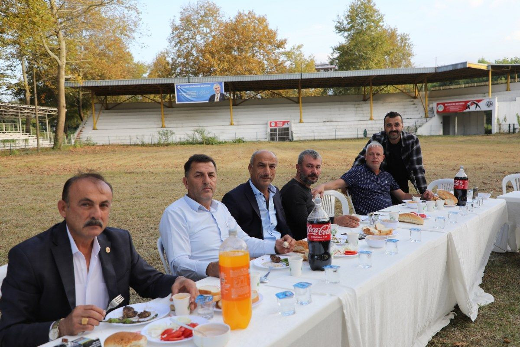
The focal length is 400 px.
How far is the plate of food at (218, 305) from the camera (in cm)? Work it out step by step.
Endpoints: (214, 310), (263, 295)
Real size ≈ 23.9 cm
Size in the image = √((263 − 214)² + (310 − 295)²) = 51 px
Depth = focal length × real size / size in the image = 400 × 23.9 / 51 = 187.5 cm
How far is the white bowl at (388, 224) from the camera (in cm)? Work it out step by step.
Endpoints: (380, 222), (398, 225)
Real size ≈ 15.6 cm
Size in the image = √((398 − 380)² + (225 − 222)²) = 18 px
Depth = focal length × real size / size in the image = 400 × 15.6 / 18 = 346.7 cm
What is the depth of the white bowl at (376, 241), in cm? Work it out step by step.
Endpoints: (365, 238), (386, 239)
Real size ≈ 14.9 cm
Size in the image = √((386 − 365)² + (239 − 238)²) = 21 px
Depth = focal length × real size / size in the image = 400 × 14.9 / 21 = 283.8 cm
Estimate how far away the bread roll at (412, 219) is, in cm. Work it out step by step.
Endpoints: (398, 216), (423, 220)
Real size ≈ 23.1 cm
Size in the image = √((423 − 398)² + (220 − 216)²) = 25 px
Depth = focal length × real size / size in the image = 400 × 23.1 / 25 = 369.6 cm
